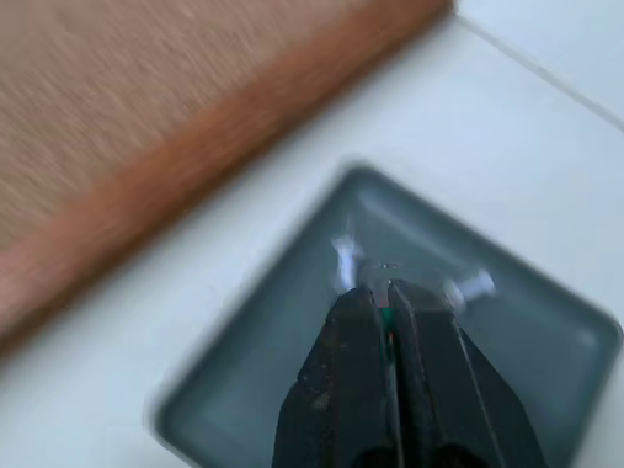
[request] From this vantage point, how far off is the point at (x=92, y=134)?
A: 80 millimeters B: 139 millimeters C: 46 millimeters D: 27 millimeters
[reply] B
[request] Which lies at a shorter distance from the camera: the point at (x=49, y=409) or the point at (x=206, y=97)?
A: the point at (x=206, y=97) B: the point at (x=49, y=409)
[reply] B
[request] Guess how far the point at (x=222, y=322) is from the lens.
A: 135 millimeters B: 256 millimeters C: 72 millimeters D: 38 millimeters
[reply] A
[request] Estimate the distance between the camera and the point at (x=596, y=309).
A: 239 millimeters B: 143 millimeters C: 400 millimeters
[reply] B
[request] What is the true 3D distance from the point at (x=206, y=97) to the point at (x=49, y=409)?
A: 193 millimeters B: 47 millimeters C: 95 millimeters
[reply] C
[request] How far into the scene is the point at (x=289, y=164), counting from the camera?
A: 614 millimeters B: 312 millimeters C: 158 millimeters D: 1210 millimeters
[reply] C
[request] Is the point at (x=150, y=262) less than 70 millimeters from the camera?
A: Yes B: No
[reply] B
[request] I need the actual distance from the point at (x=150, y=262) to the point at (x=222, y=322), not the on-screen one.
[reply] 28 millimeters.
